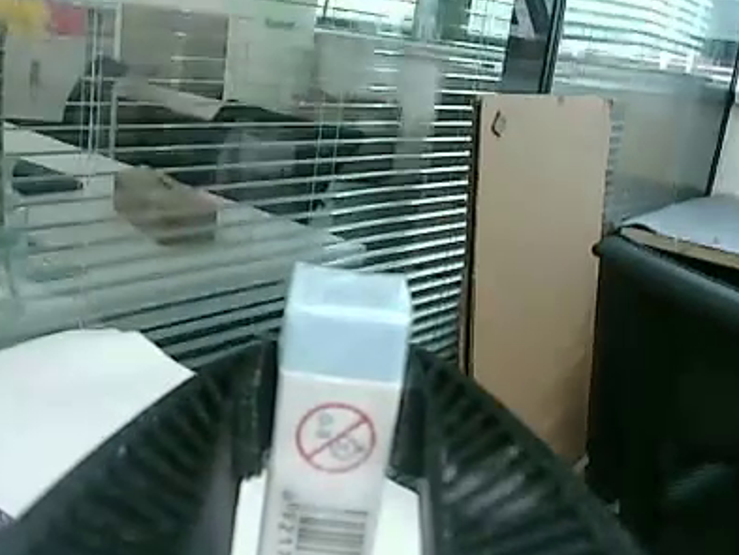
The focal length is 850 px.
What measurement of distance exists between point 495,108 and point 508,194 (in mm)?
144

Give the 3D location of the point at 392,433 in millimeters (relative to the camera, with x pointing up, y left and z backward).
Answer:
(-23, -3, -129)

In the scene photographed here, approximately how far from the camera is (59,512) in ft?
0.31

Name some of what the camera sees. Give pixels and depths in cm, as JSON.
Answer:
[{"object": "block", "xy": [335, 499], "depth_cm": 13.4}]

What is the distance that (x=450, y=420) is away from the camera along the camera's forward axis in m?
0.12

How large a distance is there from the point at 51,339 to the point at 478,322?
2.216ft

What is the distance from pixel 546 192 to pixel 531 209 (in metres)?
0.05

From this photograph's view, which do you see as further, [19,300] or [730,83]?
[730,83]

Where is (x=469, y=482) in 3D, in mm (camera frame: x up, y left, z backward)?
(-24, -12, -103)

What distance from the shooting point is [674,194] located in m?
2.08

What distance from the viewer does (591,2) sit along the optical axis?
1.52 m

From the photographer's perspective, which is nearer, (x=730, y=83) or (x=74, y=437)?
(x=74, y=437)

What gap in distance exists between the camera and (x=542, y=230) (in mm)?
1389

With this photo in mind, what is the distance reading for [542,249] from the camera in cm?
140.8

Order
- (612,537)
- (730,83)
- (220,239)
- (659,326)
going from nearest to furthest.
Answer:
(612,537) → (659,326) → (220,239) → (730,83)

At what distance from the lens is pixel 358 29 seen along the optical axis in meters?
1.07

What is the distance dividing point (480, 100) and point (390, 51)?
0.14m

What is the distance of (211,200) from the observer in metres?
0.96
